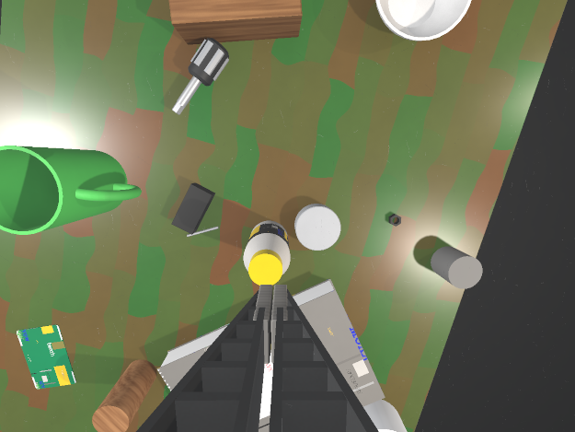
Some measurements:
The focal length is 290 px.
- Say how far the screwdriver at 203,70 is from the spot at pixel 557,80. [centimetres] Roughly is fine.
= 137
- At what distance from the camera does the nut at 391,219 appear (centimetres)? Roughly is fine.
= 35
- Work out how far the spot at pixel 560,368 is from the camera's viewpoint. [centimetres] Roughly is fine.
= 129
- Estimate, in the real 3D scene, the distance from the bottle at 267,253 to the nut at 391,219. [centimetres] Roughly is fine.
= 17
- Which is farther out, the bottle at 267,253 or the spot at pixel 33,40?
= spot at pixel 33,40
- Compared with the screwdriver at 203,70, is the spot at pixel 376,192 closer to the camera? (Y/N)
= N
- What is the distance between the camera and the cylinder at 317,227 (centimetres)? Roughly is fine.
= 33
